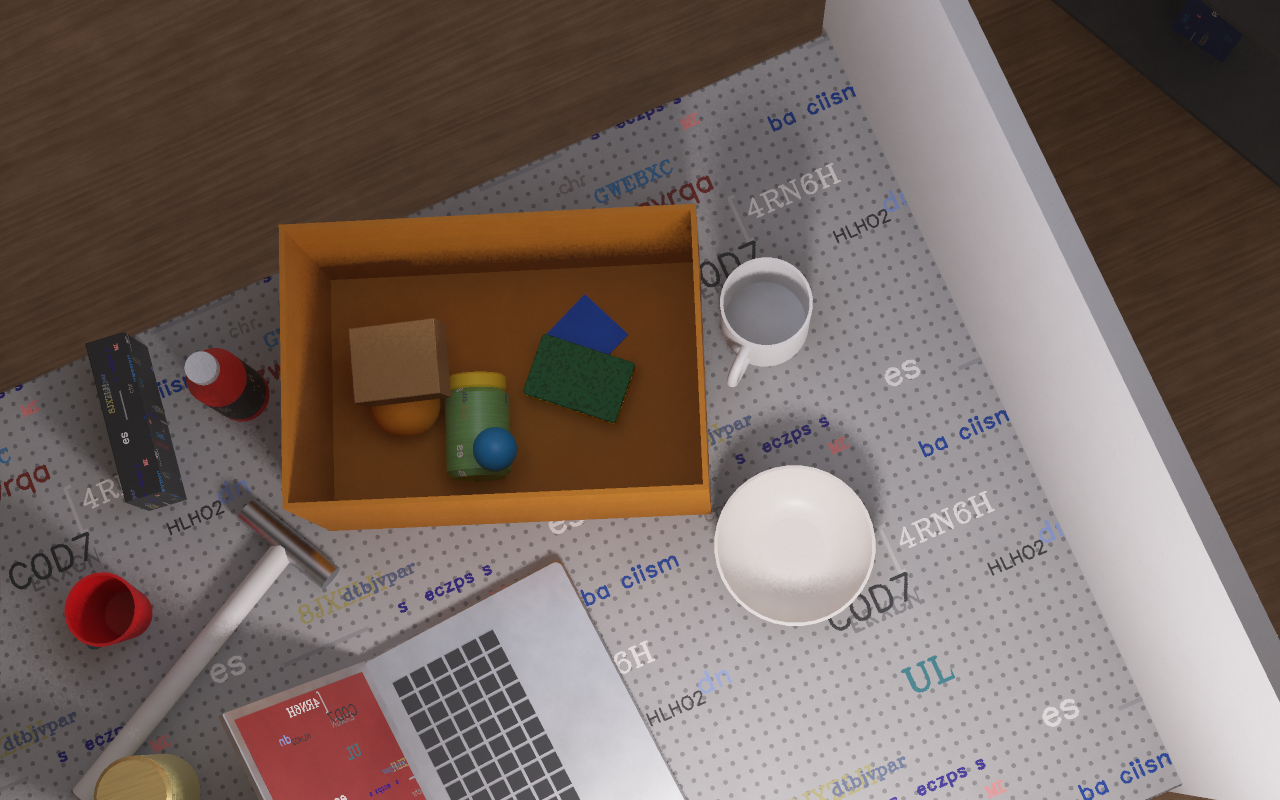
Is the bowl near (794, 545) more remote from the camera than the point at (115, 319)? Return a boolean. Answer: false
What's nearer the camera in this picture, the point at (1276, 83) or the bottle near (226, 384)? Answer: the bottle near (226, 384)
Depth to the hammer near (216, 631), please. Answer: 2.00 m
Please report the distance between the lens and the sponge near (579, 380). Answer: 2.01 m
how far is it the bottle near (226, 384) to the sponge near (579, 380) Answer: 0.34 m
